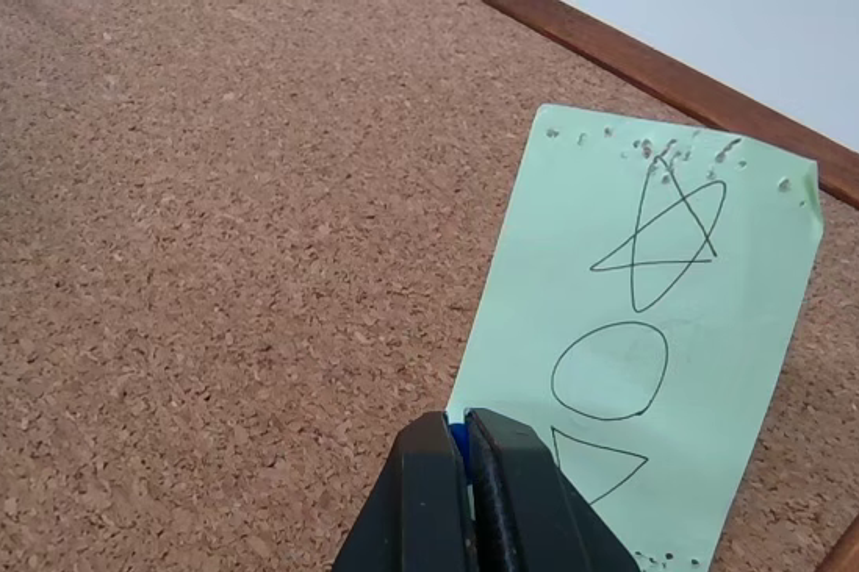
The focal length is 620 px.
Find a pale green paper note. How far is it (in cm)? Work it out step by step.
Position in the image: (639, 355)
Edges: (481, 304), (772, 393)
Apparent size = sqrt((772 - 481)**2 + (393 - 304)**2) = 304 px
Actual size ~ 5.1 cm
Distance = focal length * actual size / apparent size = 620 * 5.1 / 304 = 10.4 cm
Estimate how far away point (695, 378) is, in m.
0.102
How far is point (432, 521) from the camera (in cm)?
6.9
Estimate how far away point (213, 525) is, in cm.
10.3
